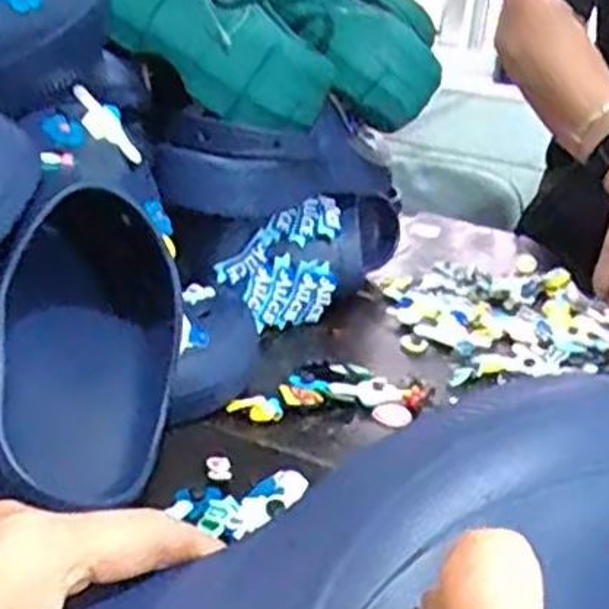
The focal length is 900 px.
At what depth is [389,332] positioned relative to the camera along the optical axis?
0.735 m

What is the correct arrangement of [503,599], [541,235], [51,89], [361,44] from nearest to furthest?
[503,599], [51,89], [361,44], [541,235]

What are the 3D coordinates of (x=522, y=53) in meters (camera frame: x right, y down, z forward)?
(0.206, -0.238, 0.856)

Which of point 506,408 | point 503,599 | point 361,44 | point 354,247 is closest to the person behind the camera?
point 503,599

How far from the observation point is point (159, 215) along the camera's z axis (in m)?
0.568

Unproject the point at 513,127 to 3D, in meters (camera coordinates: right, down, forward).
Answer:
(0.396, -0.335, 1.715)

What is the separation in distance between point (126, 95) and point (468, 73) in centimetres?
138.2

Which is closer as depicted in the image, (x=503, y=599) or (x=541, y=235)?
(x=503, y=599)

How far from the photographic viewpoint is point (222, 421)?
577 mm

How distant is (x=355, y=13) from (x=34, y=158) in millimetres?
288

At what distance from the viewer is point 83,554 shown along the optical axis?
25.6cm

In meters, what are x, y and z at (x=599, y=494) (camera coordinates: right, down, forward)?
(0.091, 0.059, 0.279)

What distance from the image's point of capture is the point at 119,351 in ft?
1.792

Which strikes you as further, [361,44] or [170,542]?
[361,44]

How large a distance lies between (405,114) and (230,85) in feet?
0.541

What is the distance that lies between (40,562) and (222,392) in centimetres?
33.6

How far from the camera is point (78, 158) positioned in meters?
0.530

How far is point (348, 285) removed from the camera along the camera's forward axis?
74.2 cm

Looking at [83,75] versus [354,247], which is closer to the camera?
[83,75]

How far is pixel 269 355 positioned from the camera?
0.713 metres

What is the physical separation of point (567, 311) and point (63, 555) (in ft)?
2.047

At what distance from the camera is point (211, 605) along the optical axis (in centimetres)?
25.8

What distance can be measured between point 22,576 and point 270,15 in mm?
484
